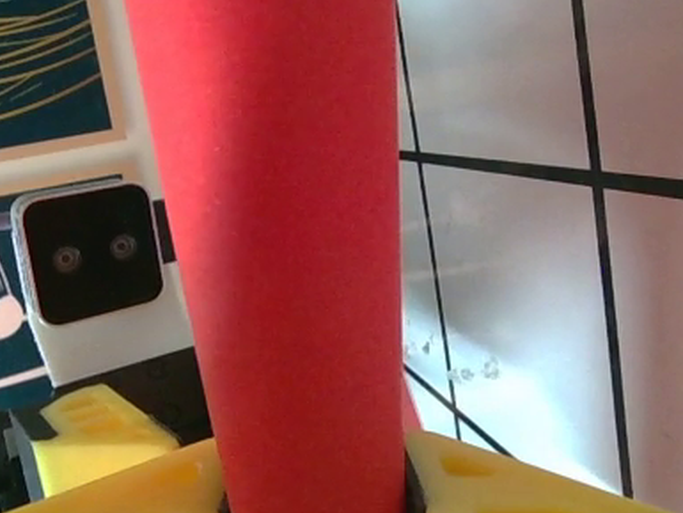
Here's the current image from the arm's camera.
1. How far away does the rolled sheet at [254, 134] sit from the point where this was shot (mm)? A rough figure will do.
About 58 millimeters
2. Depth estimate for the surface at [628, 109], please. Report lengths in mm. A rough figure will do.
About 147 millimeters
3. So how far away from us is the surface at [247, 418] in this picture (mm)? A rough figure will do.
About 68 millimeters
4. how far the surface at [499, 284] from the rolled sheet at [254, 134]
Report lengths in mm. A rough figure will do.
About 172 millimeters
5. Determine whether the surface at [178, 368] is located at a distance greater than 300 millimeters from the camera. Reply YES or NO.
NO
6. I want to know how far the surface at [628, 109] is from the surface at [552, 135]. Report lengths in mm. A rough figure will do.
About 29 millimeters
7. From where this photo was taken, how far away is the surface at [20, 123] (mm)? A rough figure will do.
About 621 millimeters
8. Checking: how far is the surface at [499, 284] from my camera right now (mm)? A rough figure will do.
About 220 millimeters
